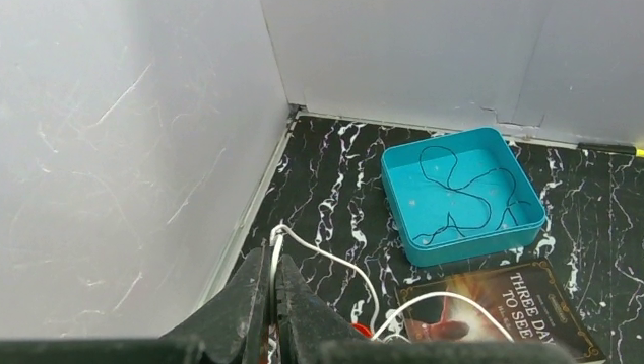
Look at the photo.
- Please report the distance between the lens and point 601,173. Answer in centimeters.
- ~70.0 cm
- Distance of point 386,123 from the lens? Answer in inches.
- ~32.1 in
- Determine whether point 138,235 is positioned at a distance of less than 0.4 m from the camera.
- Nope
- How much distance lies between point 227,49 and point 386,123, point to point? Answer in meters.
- ~0.325 m
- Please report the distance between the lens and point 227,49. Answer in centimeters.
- ~63.1 cm
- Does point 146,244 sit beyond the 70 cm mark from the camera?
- Nope
